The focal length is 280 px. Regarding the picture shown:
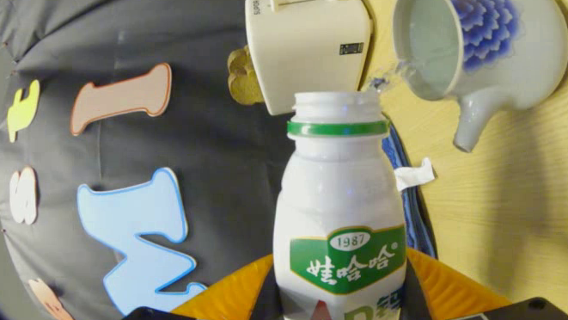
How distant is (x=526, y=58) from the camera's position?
0.070 metres

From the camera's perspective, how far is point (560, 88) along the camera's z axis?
0.263 feet

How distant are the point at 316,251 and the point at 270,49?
0.297m

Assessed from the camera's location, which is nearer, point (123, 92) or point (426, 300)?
point (426, 300)

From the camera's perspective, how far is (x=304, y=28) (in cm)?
29.9

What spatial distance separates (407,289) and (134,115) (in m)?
0.630

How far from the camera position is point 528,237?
4.83 inches

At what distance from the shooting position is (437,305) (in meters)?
0.078

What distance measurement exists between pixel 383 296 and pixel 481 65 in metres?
0.113

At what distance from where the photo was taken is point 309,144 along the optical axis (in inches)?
3.79

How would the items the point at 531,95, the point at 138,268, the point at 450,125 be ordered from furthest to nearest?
the point at 138,268, the point at 450,125, the point at 531,95

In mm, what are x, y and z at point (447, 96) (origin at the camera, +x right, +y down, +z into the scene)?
(68, -30, 98)

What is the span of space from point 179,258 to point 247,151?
286 millimetres

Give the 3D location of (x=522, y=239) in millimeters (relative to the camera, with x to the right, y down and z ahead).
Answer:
(160, 70, 130)

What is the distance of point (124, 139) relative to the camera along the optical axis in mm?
548

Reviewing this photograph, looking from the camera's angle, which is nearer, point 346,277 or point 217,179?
point 346,277

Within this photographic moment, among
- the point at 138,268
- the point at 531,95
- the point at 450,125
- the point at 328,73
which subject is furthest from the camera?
the point at 138,268

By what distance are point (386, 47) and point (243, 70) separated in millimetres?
218

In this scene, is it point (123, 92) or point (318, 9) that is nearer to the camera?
point (318, 9)

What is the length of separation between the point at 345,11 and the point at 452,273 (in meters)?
0.332

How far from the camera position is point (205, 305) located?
0.300 ft

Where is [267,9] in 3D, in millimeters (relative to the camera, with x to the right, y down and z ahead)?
(-29, -218, 306)

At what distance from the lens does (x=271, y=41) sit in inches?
12.19
